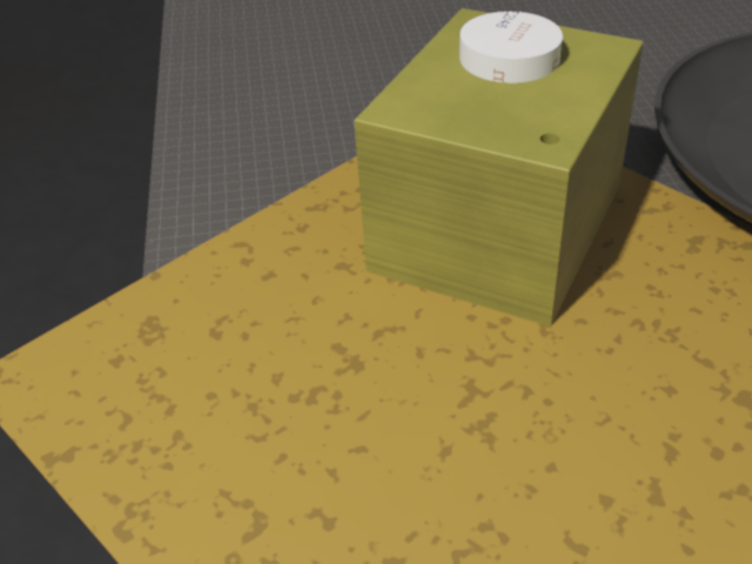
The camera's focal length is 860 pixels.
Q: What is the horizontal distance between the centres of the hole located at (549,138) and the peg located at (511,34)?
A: approx. 7 cm
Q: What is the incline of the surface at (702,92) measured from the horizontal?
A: approx. 27 deg
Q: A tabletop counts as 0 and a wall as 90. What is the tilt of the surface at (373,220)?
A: approx. 90 deg
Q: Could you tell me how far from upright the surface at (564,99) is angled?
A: approx. 90 deg
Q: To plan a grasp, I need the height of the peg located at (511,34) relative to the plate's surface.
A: approx. 1 cm
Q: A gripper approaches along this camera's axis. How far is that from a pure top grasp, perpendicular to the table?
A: approx. 48 deg
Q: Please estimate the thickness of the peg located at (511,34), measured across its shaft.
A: approx. 4 cm
